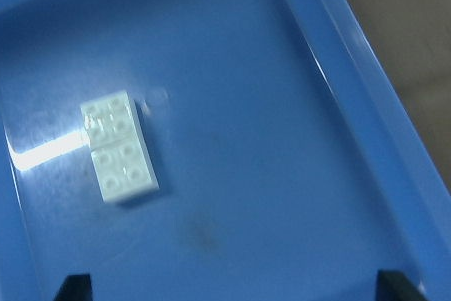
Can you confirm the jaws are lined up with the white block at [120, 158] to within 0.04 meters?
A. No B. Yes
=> A
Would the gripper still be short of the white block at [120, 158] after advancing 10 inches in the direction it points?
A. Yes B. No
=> B
